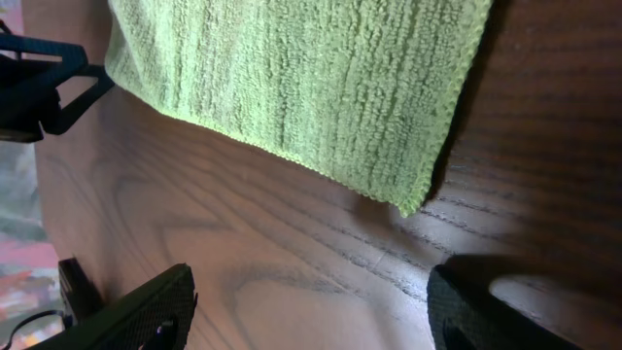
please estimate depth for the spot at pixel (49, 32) 17.3 inches
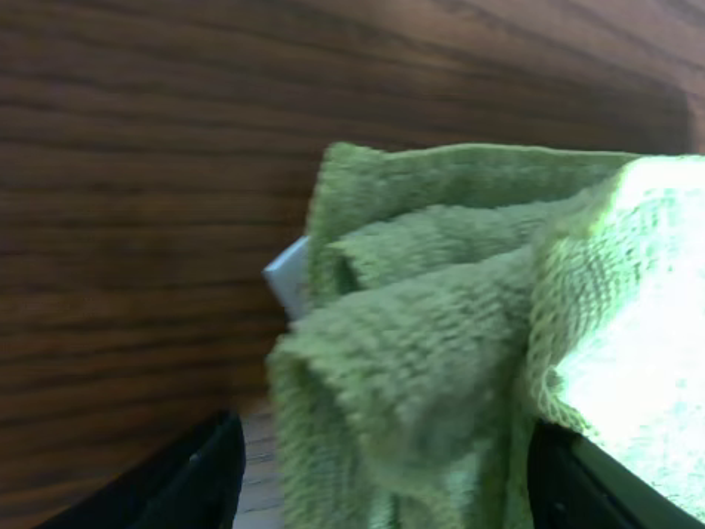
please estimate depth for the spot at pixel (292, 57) 4.0 inches
